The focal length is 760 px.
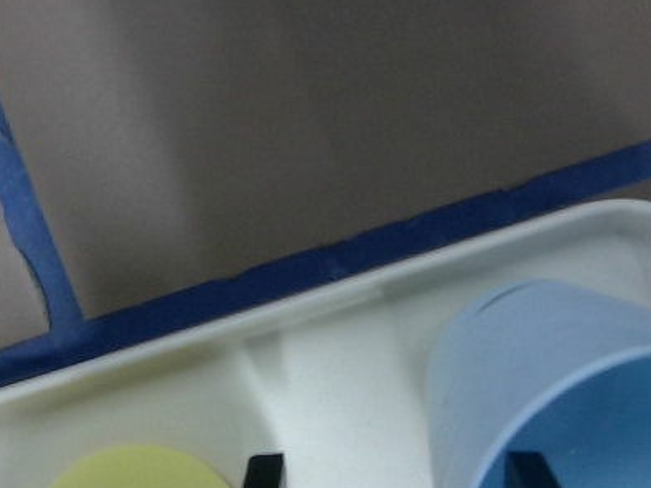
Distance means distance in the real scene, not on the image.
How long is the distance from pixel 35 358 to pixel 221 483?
0.192ft

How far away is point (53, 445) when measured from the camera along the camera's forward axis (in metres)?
0.203

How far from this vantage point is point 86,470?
7.59 inches

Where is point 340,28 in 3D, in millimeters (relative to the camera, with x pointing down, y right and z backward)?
(-54, 4, -189)

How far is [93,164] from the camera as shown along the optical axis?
0.633 ft

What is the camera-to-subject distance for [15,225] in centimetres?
19.5

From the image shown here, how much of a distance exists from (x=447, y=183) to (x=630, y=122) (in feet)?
0.166

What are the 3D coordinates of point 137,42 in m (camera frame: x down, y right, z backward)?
(-0.050, -0.046, -0.187)

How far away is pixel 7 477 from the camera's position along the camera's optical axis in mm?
204

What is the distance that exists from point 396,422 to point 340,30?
0.342 feet

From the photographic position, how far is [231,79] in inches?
7.50

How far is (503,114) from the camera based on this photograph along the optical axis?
7.71 inches

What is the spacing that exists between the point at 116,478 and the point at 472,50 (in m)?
0.135

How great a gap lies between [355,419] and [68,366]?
0.253 feet

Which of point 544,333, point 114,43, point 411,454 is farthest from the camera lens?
point 411,454

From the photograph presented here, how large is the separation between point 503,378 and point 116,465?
0.332 ft

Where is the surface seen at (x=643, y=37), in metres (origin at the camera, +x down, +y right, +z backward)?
(-0.053, 0.082, -0.194)

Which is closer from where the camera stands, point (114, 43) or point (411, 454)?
point (114, 43)

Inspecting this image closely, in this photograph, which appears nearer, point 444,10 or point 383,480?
point 444,10

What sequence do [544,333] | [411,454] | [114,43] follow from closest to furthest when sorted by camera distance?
1. [544,333]
2. [114,43]
3. [411,454]

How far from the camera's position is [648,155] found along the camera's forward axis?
20.0cm

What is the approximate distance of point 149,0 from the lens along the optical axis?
186 millimetres
